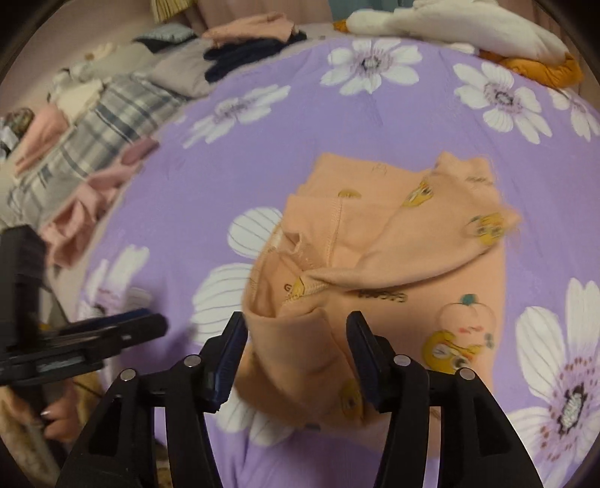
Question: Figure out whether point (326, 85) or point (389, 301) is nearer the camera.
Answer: Point (389, 301).

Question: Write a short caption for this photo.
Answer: Gripper over clothing on a bed

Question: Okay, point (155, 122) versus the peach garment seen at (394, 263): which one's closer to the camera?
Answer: The peach garment seen at (394, 263).

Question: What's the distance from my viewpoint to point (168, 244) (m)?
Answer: 0.254 m.

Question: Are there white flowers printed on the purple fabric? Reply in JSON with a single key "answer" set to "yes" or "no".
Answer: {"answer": "yes"}

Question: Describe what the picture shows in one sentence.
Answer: A black two-jawed gripper is held over a crumpled peach garment with yellow cartoon prints, lying on a purple floral bedspread with more clothes and fabric piled around the edges.

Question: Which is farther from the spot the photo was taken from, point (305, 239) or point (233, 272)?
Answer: Point (233, 272).

